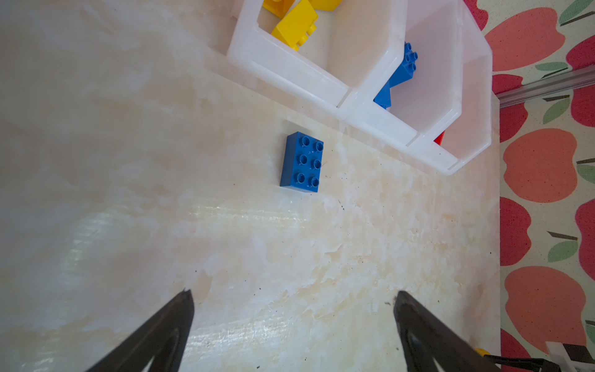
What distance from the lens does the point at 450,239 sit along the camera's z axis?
392mm

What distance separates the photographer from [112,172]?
13.4cm

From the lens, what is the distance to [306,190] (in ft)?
0.641

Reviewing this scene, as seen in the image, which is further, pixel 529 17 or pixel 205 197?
pixel 529 17

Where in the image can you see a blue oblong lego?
[302,162]

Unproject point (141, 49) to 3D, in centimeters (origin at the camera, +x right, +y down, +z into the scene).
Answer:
(-10.6, -8.7, 14.5)

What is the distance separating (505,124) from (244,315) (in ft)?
2.858

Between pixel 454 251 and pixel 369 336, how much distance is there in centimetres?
26.3

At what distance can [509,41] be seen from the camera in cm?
47.2

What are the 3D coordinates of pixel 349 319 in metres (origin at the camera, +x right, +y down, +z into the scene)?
(0.065, 0.150, 0.242)

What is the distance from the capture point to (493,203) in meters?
0.536

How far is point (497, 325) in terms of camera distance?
0.510 m

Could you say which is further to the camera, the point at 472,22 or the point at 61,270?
the point at 472,22

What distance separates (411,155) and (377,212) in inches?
3.30

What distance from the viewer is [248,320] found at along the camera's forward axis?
0.177 meters

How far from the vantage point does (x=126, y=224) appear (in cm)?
13.7

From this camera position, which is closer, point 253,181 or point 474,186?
point 253,181

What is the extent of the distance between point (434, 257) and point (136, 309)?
1.349 feet
